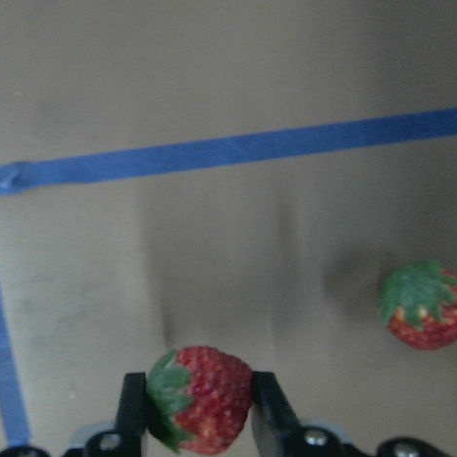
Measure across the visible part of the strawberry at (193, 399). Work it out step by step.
Actual size ≈ 3.0 cm
Opposite edges: (150, 398), (250, 402)
Apparent size = √((250 - 150)² + (402 - 398)²) = 100 px
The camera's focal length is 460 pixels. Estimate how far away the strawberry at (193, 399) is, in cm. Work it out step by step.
Distance = focal length × actual size / apparent size = 460 × 3.0 / 100 = 13.8 cm
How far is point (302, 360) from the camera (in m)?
0.184
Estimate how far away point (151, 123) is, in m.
0.161
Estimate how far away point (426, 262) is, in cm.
16.5
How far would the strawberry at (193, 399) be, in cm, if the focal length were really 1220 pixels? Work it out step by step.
Distance = focal length × actual size / apparent size = 1220 × 3.0 / 100 = 36.6 cm
